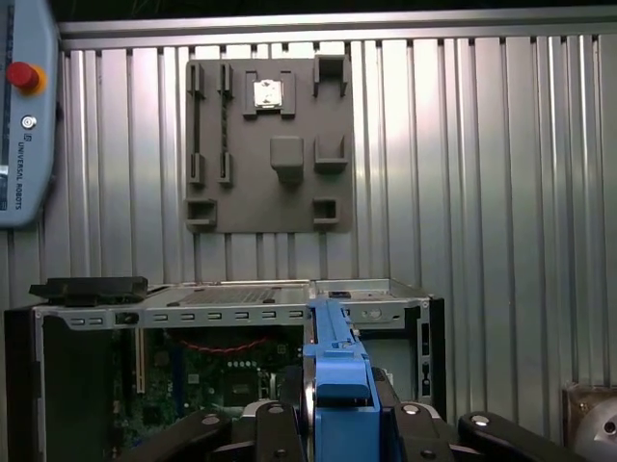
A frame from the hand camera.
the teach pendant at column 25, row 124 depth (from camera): 446 millimetres
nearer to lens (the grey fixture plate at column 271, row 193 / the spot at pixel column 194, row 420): the spot at pixel column 194, row 420
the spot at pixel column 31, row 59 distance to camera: 447 millimetres
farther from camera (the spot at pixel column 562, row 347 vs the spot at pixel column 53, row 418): the spot at pixel column 562, row 347
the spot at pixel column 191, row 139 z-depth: 469 millimetres
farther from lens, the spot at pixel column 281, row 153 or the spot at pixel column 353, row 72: the spot at pixel column 353, row 72
